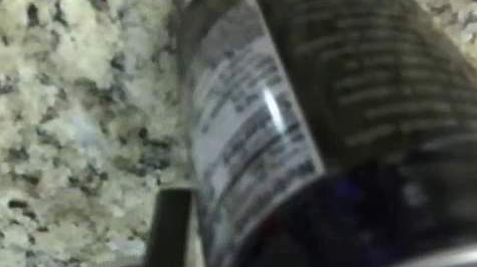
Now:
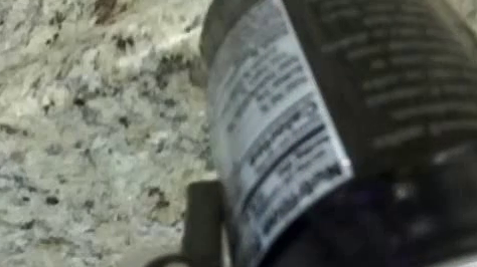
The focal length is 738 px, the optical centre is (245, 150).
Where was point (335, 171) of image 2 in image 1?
moved
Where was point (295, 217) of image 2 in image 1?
moved
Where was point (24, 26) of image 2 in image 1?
out of view
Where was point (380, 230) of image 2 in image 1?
on the gripper
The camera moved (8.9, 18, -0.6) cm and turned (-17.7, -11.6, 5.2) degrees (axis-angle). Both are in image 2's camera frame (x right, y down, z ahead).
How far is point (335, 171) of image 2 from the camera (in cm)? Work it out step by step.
Same point in image 1: it moved, so can't triangulate
Depth by eye ≈ 11.5 cm
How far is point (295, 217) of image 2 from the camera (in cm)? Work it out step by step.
Same point in image 1: it moved, so can't triangulate
Depth by eye ≈ 11.5 cm
